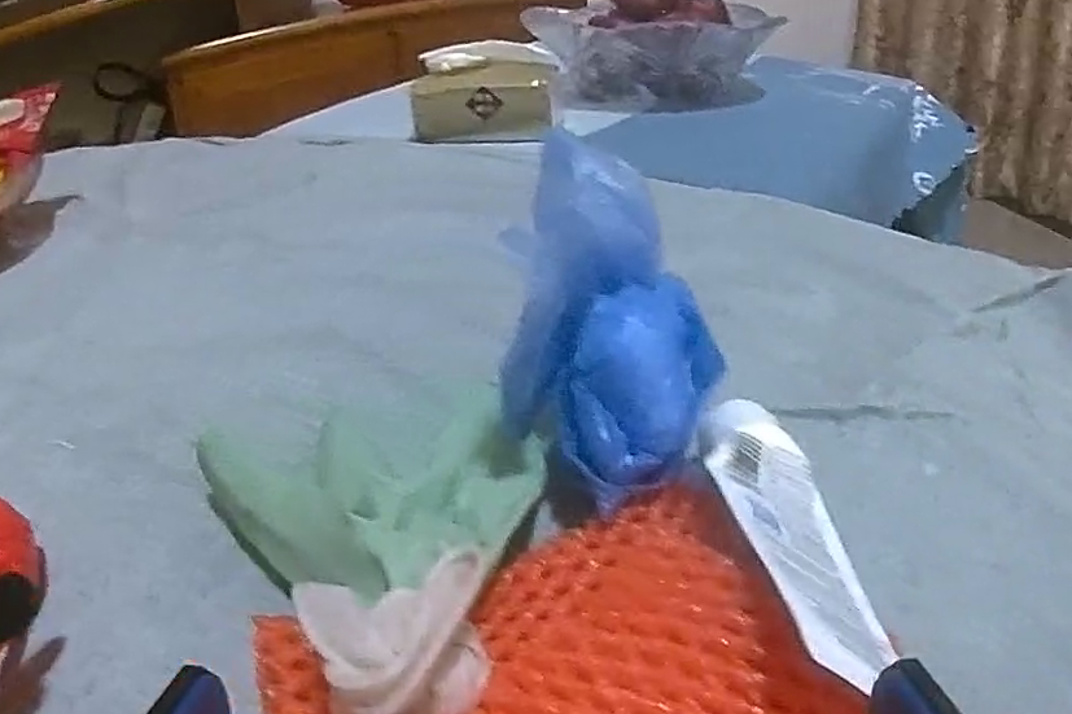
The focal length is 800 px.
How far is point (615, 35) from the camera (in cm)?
64.9
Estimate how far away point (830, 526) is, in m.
0.216
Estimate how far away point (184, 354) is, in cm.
35.7
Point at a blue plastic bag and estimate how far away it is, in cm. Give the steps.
Position in the image: (609, 350)
Opposite edges: (598, 506), (632, 169)
Span in the image = √((632 - 598)² + (506 - 169)²) = 339 px
Physical span ≈ 9.6 cm
Distance = focal length × physical span / span in the image = 800 × 9.6 / 339 = 22.7 cm
